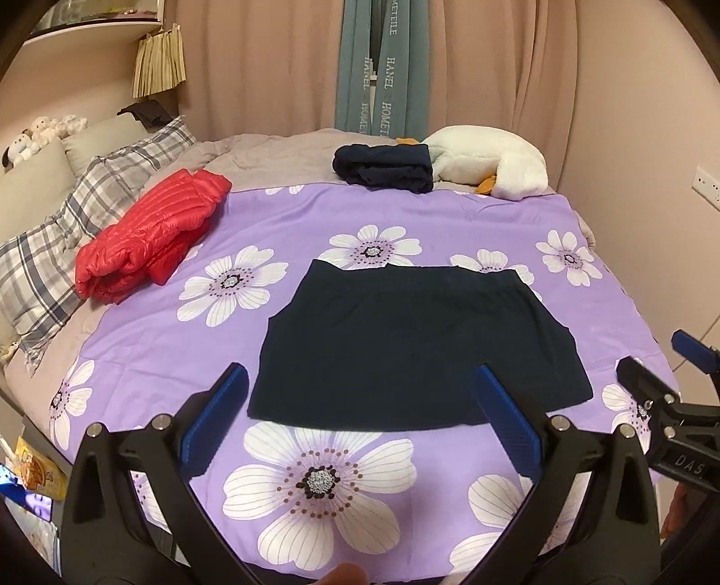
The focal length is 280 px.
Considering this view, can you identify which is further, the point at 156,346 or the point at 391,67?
the point at 391,67

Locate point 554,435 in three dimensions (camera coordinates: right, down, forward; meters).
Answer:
(0.058, 0.045, 0.059)

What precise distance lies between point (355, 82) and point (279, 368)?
1.334m

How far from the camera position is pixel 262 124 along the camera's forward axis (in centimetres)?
127.9

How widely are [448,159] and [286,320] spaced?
742 millimetres

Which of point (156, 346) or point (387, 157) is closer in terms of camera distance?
point (156, 346)

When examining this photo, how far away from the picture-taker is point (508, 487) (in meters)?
0.258

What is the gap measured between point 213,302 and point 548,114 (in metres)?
1.769

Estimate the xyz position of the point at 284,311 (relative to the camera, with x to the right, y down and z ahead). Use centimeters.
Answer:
(-13.4, 4.4, 48.0)

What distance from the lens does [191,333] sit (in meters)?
0.463

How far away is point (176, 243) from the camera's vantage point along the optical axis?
613mm

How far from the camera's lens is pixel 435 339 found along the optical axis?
1.434ft

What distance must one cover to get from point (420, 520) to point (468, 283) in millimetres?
435

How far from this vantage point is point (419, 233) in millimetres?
732

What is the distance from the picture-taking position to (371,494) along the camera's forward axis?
0.269m

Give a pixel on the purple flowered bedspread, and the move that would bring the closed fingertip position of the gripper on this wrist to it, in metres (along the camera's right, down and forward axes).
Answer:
[405, 216], offset (0.133, -0.236, 0.649)

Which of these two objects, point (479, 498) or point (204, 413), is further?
point (479, 498)

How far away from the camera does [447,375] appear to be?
38.7 cm
